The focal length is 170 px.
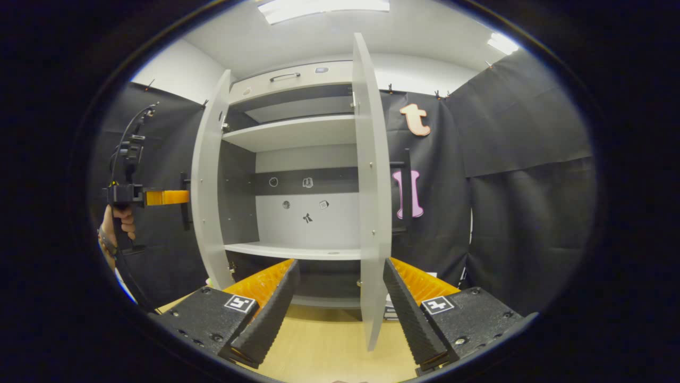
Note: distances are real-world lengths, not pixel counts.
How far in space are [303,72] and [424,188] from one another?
2.946 ft

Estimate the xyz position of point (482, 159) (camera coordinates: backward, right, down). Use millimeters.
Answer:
(-713, 814, -239)

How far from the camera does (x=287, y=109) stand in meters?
0.592

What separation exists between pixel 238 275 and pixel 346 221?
0.519m

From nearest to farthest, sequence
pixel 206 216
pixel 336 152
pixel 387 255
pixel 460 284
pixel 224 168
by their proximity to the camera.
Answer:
pixel 387 255 → pixel 206 216 → pixel 224 168 → pixel 336 152 → pixel 460 284

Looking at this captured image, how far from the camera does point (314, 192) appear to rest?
721mm

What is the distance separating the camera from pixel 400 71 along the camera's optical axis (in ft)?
3.170

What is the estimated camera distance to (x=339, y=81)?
43.5 cm

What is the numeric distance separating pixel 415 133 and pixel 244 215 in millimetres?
1059

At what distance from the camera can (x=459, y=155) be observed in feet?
2.920

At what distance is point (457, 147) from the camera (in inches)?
35.17

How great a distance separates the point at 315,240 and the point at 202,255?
1.574ft

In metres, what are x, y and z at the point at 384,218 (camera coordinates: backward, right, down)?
(-0.178, 0.047, 0.027)

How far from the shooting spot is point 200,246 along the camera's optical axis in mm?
359

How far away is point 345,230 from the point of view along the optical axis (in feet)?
2.339

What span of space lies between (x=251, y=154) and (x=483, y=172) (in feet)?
4.053

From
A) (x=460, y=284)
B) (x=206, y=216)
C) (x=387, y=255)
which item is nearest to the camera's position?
(x=387, y=255)

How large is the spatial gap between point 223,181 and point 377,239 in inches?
22.85

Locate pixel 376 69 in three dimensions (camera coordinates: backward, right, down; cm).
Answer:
(-98.8, 27.9, -115.1)

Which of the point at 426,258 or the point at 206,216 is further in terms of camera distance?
the point at 426,258

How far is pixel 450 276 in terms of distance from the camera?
34.84 inches

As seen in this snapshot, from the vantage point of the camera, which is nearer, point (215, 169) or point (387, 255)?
point (387, 255)

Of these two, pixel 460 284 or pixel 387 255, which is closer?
pixel 387 255
